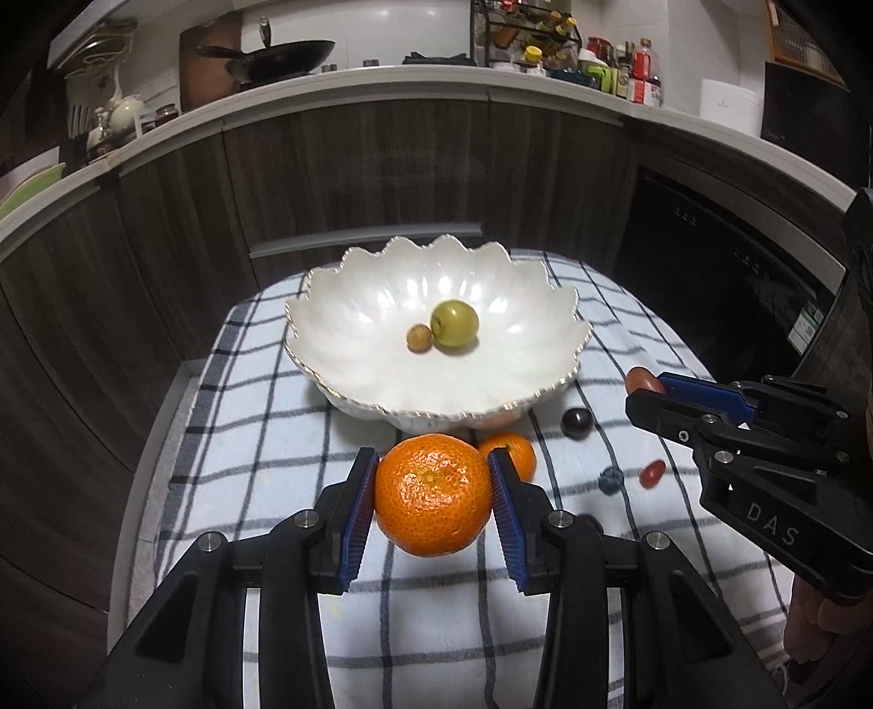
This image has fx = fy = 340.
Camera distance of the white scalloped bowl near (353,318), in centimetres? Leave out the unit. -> 36.3
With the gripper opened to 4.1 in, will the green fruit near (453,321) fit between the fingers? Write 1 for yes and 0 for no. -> 1
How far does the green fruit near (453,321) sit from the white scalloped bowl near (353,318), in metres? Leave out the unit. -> 0.118
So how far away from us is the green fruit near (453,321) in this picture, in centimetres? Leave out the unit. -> 31.6
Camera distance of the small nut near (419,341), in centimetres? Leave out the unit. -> 33.0
